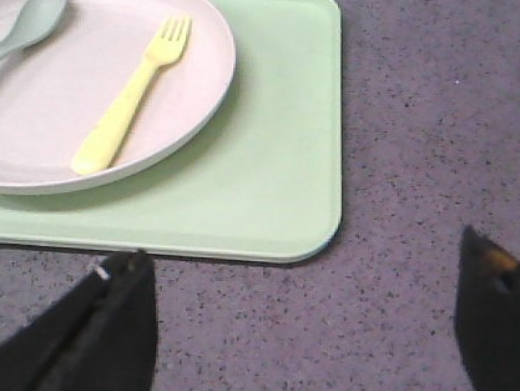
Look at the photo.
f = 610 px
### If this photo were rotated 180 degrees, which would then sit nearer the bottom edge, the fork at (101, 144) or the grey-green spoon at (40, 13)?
the grey-green spoon

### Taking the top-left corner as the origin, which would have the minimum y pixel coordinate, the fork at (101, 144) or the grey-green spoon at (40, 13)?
the grey-green spoon

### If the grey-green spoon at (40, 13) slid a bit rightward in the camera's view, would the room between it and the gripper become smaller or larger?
smaller

